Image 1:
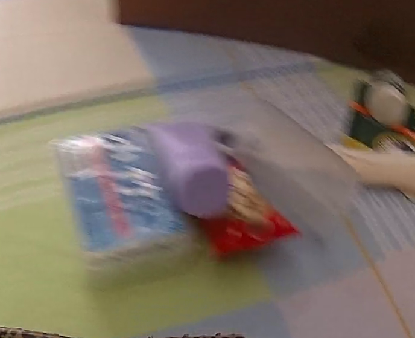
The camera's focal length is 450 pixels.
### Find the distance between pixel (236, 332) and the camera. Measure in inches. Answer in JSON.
{"value_in": 8.5}

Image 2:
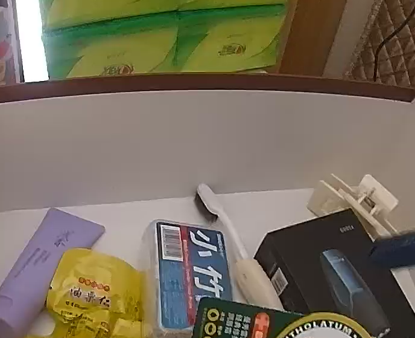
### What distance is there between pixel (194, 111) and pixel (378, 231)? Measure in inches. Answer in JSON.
{"value_in": 6.6}

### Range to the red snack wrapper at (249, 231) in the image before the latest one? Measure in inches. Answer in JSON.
{"value_in": 8.9}

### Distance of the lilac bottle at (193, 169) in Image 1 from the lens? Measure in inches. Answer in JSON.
{"value_in": 8.2}

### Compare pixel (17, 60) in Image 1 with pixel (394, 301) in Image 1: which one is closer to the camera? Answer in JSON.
{"value": "pixel (394, 301) in Image 1"}

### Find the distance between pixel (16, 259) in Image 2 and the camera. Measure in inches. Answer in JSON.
{"value_in": 11.6}

